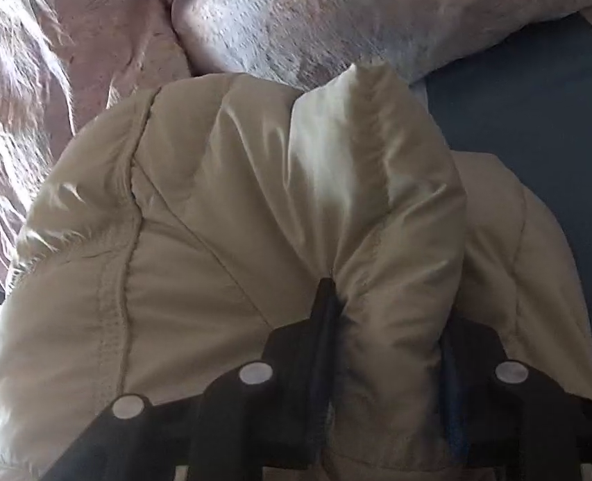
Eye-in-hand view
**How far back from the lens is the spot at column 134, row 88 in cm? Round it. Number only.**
28

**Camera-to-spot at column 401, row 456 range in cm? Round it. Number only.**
8

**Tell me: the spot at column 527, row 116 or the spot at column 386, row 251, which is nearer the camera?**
spot at column 386, row 251

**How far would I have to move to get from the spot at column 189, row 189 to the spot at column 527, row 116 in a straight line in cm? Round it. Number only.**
15

